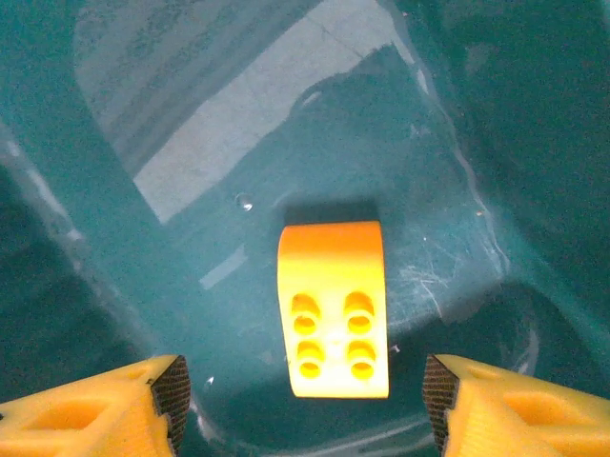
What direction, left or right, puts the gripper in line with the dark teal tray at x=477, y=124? Right
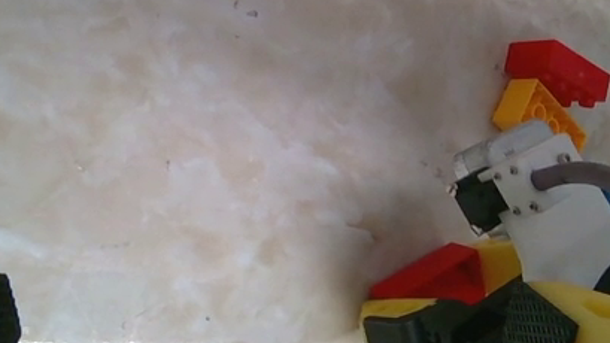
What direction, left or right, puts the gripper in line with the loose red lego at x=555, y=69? Right
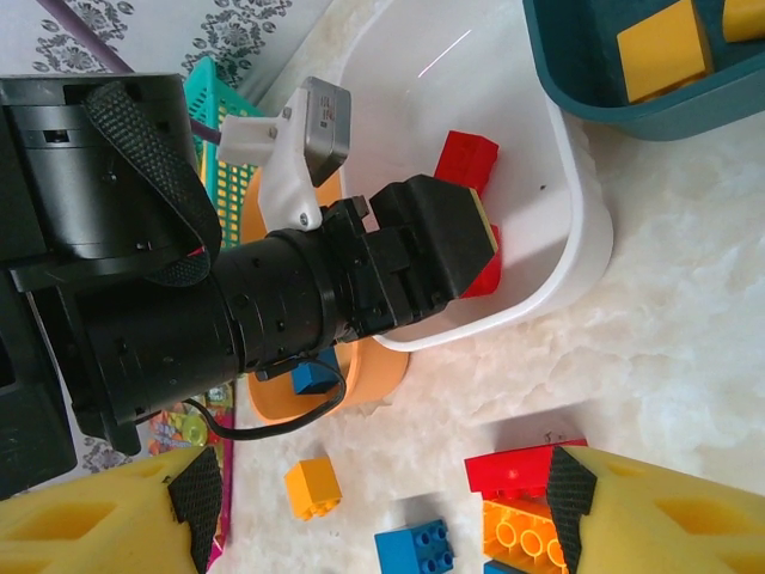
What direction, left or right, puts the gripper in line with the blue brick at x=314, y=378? Left
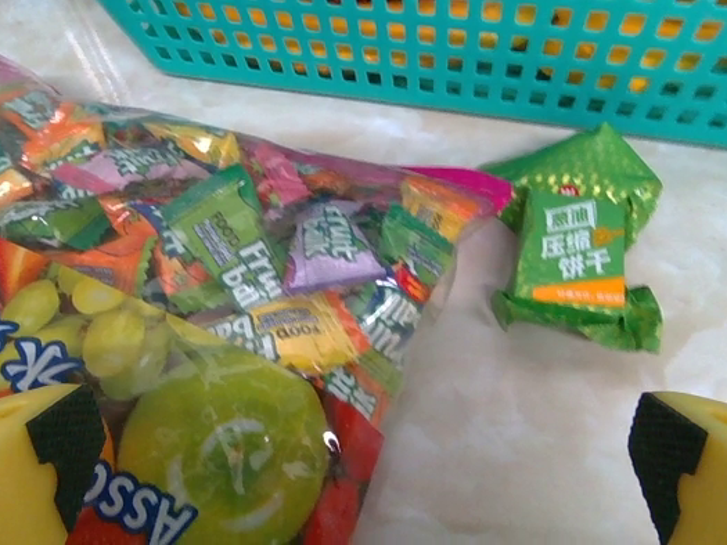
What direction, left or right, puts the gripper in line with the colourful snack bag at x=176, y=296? Left
